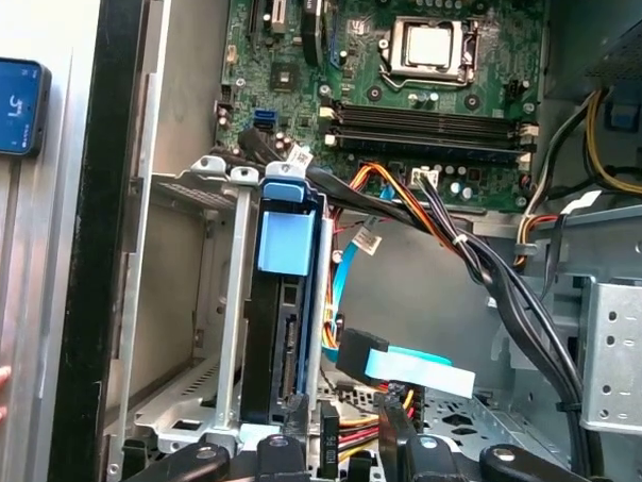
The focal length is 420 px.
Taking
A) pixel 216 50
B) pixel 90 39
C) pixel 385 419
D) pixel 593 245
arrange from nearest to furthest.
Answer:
1. pixel 385 419
2. pixel 593 245
3. pixel 216 50
4. pixel 90 39

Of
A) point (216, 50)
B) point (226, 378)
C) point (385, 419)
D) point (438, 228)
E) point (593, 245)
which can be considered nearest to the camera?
point (385, 419)

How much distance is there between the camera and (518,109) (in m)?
0.321

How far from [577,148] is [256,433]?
1.021 feet

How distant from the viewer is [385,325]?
0.337 metres

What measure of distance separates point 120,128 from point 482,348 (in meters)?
0.297

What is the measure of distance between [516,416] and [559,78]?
250mm

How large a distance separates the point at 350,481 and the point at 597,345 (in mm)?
116

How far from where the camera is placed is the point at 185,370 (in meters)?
0.300

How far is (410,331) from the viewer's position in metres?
0.336

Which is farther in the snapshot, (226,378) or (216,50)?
(216,50)

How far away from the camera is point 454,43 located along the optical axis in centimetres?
32.1

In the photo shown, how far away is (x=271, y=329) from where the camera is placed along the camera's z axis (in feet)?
0.607

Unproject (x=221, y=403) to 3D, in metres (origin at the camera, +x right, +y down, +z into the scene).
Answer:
(-0.044, 0.071, 0.183)

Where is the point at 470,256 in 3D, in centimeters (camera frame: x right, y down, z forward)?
(9.2, 1.0, 26.0)

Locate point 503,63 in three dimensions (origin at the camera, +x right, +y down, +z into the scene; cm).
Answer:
(14.1, -13.7, 32.4)

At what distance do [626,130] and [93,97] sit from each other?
0.369 meters

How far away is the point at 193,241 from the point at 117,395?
15.6 centimetres

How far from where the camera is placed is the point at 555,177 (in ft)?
1.074

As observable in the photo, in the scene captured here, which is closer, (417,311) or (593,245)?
(593,245)

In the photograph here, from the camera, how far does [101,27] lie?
0.562 ft

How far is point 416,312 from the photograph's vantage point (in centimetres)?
33.6

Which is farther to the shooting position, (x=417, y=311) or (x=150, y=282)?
(x=417, y=311)
